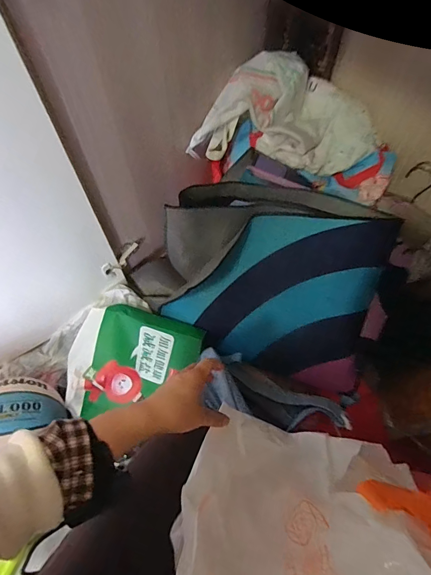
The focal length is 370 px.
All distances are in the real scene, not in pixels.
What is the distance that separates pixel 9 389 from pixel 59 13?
0.724m

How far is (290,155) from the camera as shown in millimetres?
824

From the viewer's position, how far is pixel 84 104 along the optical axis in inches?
24.60

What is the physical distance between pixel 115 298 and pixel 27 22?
597 millimetres

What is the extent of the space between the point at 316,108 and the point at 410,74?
19.9 centimetres

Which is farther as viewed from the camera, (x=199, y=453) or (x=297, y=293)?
(x=297, y=293)

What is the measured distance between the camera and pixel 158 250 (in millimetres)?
1050

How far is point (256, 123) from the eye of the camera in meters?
0.873

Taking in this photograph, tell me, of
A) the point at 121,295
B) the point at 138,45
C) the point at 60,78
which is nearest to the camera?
the point at 60,78

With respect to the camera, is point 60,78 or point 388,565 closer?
point 388,565

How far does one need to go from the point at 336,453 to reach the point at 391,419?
0.373 metres

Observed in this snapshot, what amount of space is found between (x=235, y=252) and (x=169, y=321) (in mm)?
237

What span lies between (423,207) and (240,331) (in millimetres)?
573

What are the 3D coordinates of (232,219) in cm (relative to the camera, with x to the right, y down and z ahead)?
(3.6, -14.5, 78.6)

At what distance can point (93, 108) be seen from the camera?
0.640 meters

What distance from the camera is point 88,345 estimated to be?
89.5 centimetres

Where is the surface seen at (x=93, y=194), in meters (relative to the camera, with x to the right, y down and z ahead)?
(-0.252, -0.193, 0.756)

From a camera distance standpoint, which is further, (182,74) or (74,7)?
(182,74)

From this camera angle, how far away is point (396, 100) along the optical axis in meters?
0.816

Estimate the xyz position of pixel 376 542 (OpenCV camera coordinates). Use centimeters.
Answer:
(16.5, 26.0, 37.4)

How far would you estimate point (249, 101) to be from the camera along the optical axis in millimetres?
853

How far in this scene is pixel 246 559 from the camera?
1.423 feet

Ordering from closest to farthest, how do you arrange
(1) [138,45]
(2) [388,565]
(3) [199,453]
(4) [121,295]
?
(2) [388,565] < (3) [199,453] < (1) [138,45] < (4) [121,295]
